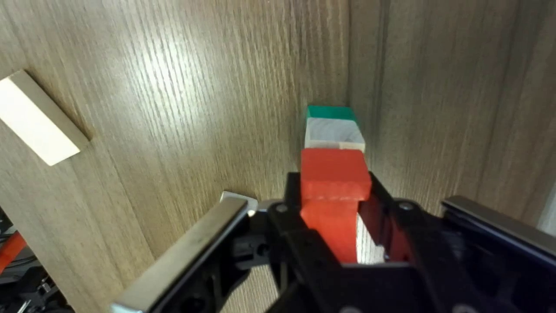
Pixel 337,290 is 0.16 metres above the work surface.
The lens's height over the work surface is 0.20 metres.
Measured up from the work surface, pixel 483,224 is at 0.12 metres.
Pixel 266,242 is 0.12 metres above the work surface.
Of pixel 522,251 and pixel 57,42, pixel 57,42 is lower.
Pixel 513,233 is 0.13 metres above the work surface.
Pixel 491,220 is 0.12 metres above the work surface.
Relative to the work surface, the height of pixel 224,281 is 0.13 metres.
